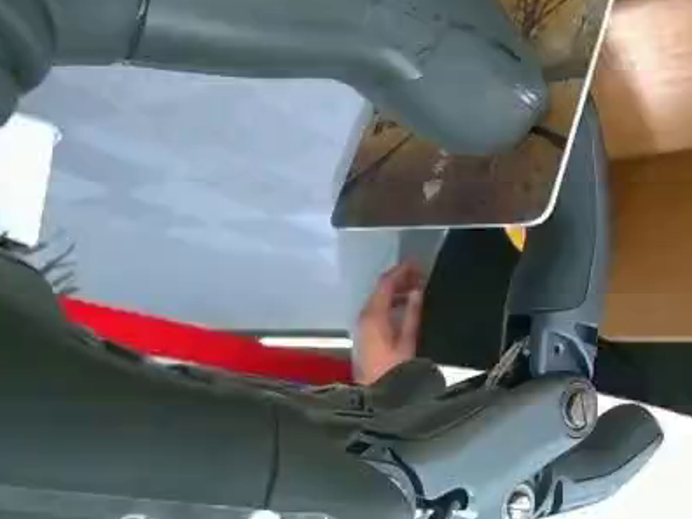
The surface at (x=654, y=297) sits 22.1 centimeters from the camera.
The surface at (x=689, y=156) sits 22.6 centimeters from the camera.
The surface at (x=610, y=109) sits 22.7 centimeters from the camera.
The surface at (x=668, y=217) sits 22.5 centimeters from the camera.
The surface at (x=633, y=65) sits 20.9 centimeters from the camera.
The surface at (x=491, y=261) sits 78.7 centimeters from the camera.
